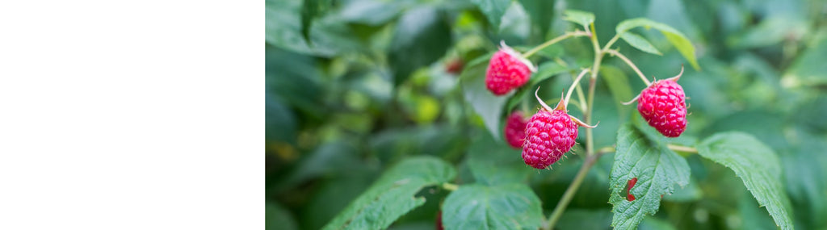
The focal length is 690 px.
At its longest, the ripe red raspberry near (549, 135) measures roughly 2 centimeters.
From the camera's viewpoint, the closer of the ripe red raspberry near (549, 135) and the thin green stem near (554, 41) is the ripe red raspberry.
